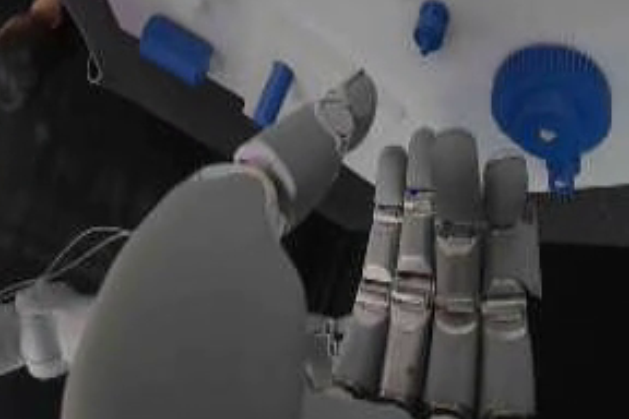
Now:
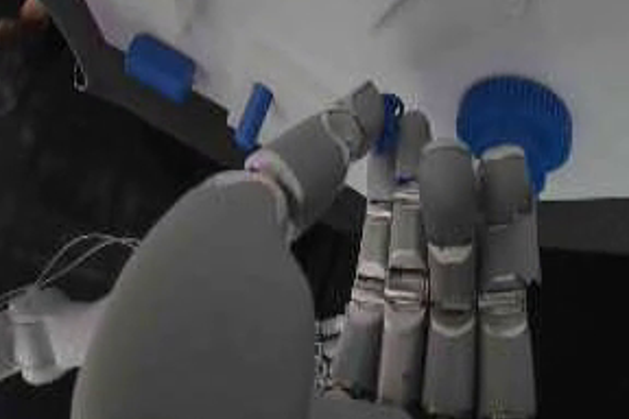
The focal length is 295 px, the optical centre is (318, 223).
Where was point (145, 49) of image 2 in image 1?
[159, 31]
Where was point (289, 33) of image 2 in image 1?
[313, 4]
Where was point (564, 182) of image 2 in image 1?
[602, 161]
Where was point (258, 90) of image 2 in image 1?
[278, 70]
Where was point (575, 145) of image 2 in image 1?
[613, 121]
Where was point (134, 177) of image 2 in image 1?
[146, 175]
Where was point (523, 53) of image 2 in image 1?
[561, 19]
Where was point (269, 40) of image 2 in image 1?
[292, 13]
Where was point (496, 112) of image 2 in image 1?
[535, 82]
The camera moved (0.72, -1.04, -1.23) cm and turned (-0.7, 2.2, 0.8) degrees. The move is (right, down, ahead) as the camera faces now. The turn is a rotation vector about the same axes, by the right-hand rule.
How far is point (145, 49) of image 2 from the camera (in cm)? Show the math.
Match in image 1: (159, 31)
Lens distortion: too large to triangulate
Depth by eye ≈ 20.9 cm
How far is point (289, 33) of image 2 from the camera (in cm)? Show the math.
Match in image 1: (313, 4)
Lens distortion: too large to triangulate
Depth by eye ≈ 15.4 cm
